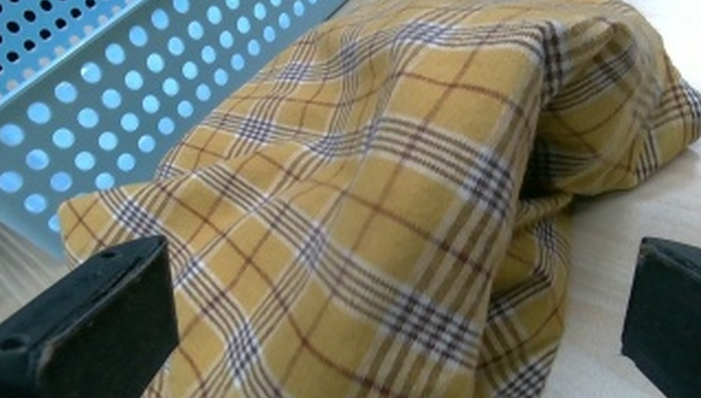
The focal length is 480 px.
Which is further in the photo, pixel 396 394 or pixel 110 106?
pixel 110 106

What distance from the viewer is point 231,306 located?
13.4 cm

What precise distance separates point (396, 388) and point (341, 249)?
31mm

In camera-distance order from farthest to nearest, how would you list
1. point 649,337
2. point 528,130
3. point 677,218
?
point 677,218, point 528,130, point 649,337

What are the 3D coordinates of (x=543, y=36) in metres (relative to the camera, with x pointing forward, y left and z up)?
(0.102, -0.041, 0.034)

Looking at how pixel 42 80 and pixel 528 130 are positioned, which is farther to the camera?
pixel 42 80

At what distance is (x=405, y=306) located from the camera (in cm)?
9.6

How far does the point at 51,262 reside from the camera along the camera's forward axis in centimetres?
25.5

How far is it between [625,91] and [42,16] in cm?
41.5

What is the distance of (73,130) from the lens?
9.07 inches

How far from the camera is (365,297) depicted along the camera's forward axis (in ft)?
0.310

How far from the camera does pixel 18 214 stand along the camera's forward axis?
222mm

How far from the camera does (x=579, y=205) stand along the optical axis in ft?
0.619

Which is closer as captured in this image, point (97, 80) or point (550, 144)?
point (550, 144)

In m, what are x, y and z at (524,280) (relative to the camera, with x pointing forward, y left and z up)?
(0.145, -0.053, -0.025)

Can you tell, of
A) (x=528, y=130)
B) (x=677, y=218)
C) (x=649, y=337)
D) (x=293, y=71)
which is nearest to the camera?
(x=649, y=337)

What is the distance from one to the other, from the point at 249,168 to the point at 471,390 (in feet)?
0.348

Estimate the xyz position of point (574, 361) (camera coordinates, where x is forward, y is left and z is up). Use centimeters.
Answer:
(15.1, -7.3, -5.3)

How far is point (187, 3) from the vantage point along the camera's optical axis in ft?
0.842

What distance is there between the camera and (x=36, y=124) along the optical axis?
21.6 cm

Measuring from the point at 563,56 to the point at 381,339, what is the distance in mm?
72

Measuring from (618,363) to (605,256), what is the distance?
41mm

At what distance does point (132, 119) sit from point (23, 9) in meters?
0.201
